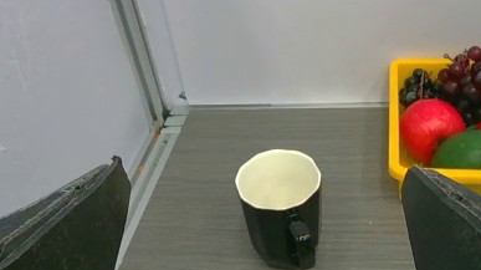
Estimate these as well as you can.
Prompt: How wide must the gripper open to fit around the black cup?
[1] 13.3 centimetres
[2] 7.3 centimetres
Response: 2

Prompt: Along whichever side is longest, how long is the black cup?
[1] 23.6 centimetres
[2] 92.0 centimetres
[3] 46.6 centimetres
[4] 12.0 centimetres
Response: 4

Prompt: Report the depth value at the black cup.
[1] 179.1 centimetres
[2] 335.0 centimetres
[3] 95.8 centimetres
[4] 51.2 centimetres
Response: 4

